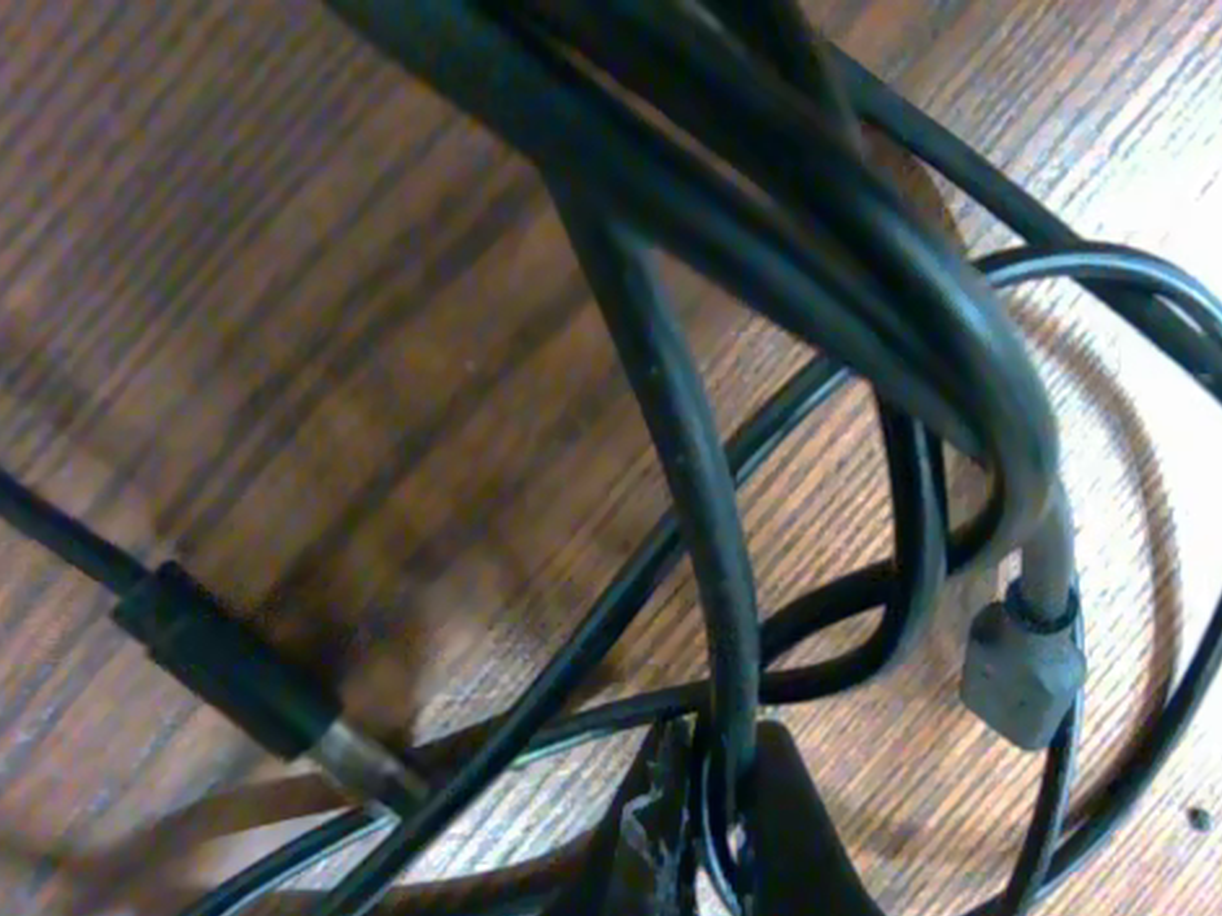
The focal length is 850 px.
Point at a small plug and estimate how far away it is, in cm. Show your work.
Pixel: (203, 644)
Opposite edges: (135, 587), (405, 810)
Apparent size = sqrt((405 - 135)^2 + (810 - 587)^2) = 350 px
Actual size: about 3.7 cm
Distance = focal length * actual size / apparent size = 850 * 3.7 / 350 = 9.0 cm
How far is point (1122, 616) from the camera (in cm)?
11.6
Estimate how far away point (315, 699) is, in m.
0.090
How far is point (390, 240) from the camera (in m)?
0.088
